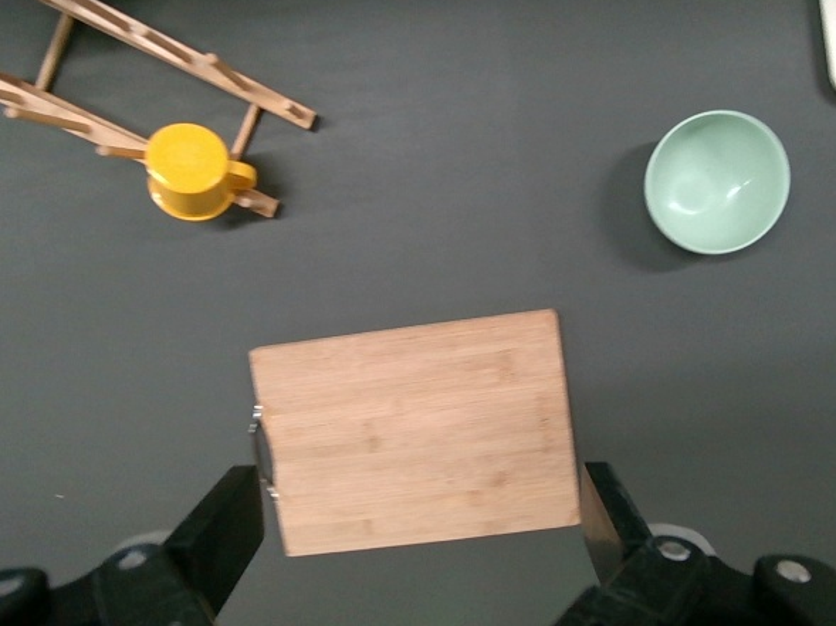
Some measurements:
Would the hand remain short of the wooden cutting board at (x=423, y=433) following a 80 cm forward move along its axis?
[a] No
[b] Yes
a
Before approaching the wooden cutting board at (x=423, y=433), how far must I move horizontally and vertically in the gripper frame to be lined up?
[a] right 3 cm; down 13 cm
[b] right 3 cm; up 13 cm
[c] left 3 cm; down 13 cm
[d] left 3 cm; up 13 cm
c
